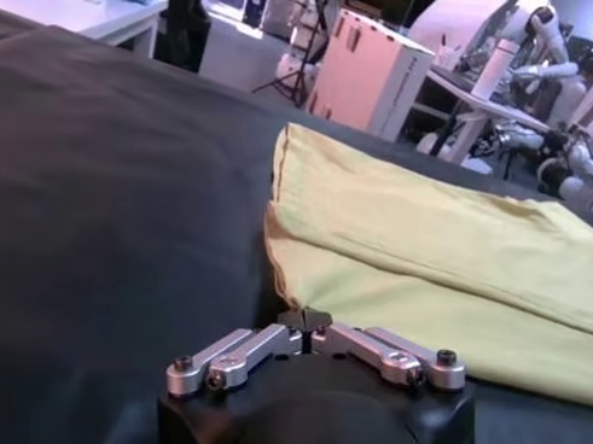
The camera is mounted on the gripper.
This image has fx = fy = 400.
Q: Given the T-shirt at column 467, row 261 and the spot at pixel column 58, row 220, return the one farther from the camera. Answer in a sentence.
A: Comparing how far the T-shirt at column 467, row 261 and the spot at pixel column 58, row 220 are from the camera, the farther is the T-shirt at column 467, row 261.
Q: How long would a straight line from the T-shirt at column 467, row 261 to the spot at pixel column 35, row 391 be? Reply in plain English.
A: Straight-line distance, the T-shirt at column 467, row 261 to the spot at pixel column 35, row 391: 12.9 inches.
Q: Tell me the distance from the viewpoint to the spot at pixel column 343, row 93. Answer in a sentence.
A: The spot at pixel column 343, row 93 appears at a camera distance of 57.9 inches.
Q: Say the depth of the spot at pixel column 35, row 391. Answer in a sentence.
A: In this image, the depth of the spot at pixel column 35, row 391 is roughly 6.1 inches.
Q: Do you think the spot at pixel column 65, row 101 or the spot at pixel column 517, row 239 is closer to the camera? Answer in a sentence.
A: Of the spot at pixel column 65, row 101 and the spot at pixel column 517, row 239, the camera is closer to the spot at pixel column 65, row 101.
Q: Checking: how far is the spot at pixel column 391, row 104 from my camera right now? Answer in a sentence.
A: By my estimate, the spot at pixel column 391, row 104 is 47.5 inches from the camera.
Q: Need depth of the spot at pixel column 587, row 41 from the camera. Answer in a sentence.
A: The estimated depth of the spot at pixel column 587, row 41 from the camera is 274.7 inches.
